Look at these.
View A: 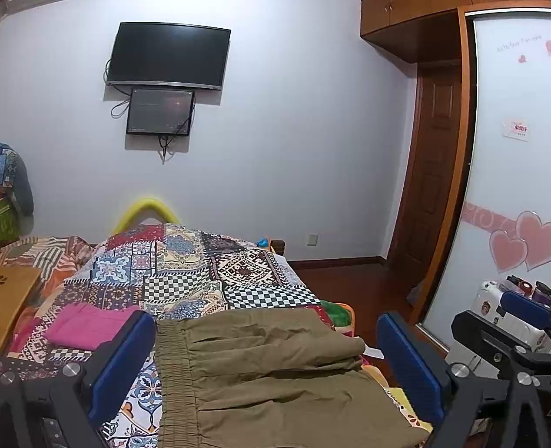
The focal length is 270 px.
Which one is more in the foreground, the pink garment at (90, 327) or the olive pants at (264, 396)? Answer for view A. The olive pants is in front.
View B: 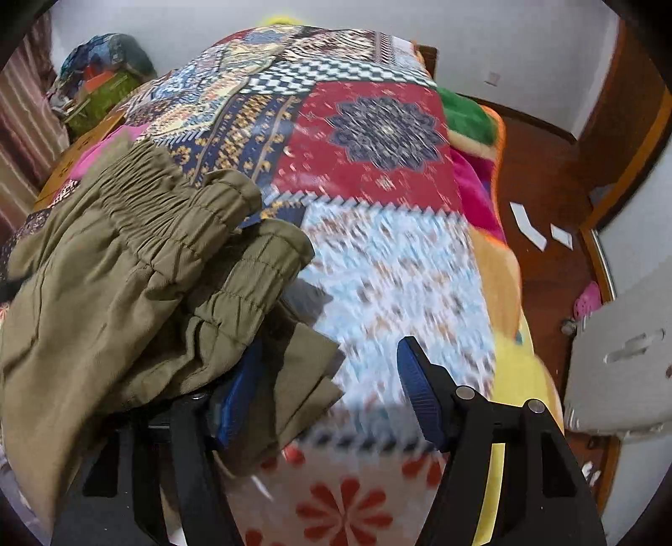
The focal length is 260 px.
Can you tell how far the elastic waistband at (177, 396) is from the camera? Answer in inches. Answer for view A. 12.0 inches from the camera.
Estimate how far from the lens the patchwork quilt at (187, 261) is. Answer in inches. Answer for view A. Roughly 31.8 inches from the viewpoint.
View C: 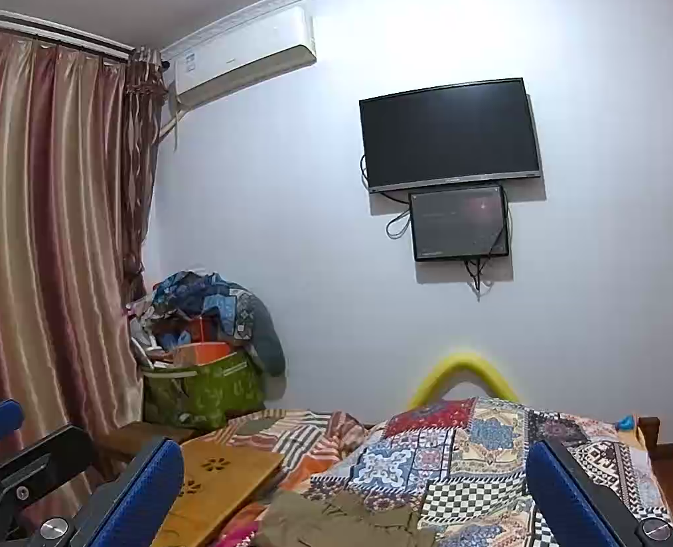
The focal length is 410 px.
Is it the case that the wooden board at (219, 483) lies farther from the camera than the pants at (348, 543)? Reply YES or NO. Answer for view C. YES.
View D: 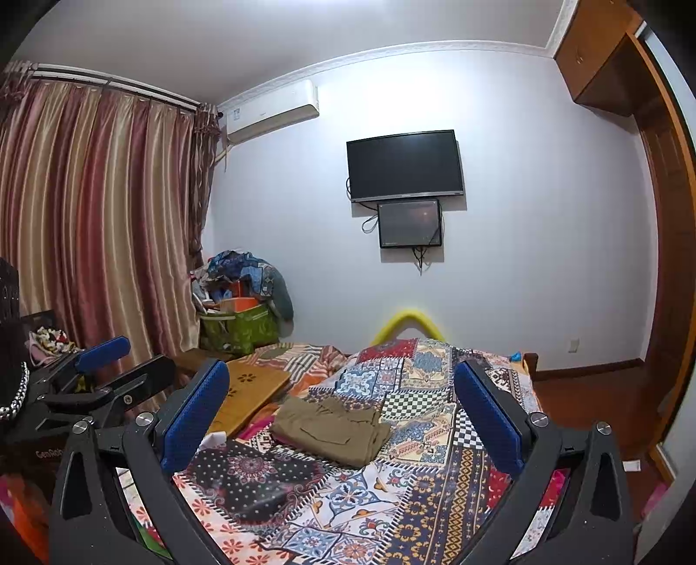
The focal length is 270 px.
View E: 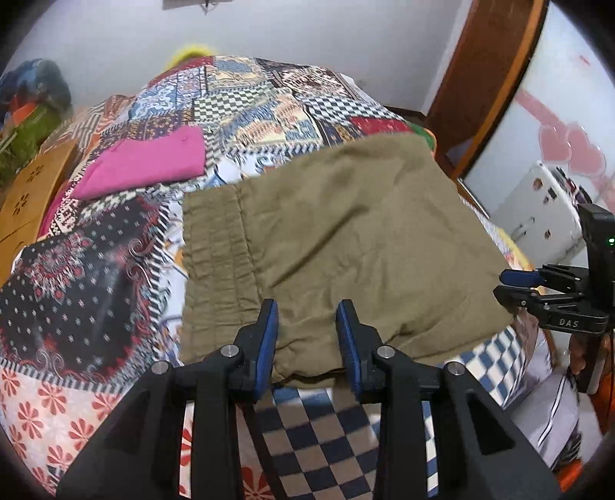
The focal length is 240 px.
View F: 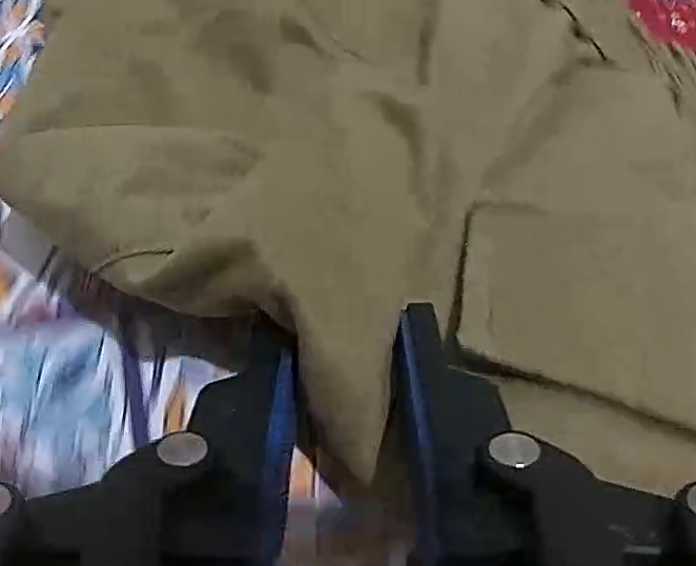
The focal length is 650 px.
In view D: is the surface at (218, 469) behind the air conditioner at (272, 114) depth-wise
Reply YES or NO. NO.
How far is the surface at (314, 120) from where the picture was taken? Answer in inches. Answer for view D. Depth: 67.8 inches.
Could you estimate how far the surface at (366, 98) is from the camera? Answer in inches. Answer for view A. 77.0 inches or so.
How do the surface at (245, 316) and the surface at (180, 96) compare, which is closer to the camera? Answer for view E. That's the surface at (245, 316).
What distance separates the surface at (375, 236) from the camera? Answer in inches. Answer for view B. The depth is 6.6 inches.
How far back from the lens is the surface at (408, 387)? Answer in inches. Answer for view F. Its depth is about 3.9 inches.
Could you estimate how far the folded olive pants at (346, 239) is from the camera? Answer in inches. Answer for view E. Maybe 7.3 inches.
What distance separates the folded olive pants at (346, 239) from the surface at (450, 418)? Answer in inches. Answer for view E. Close to 5.9 inches.
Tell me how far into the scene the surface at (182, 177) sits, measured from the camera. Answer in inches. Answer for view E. Looks like 11.7 inches.
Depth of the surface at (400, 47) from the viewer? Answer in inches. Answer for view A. 68.1 inches from the camera.
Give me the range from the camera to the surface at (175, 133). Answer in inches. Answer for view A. 57.0 inches, roughly.
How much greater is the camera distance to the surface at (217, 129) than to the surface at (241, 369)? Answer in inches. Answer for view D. The surface at (217, 129) is 33.4 inches farther back.
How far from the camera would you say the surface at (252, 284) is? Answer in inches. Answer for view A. Its depth is about 28.3 inches.
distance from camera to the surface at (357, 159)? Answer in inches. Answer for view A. 82.6 inches or so.
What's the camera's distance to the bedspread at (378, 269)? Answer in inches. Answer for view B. 6.0 inches from the camera.
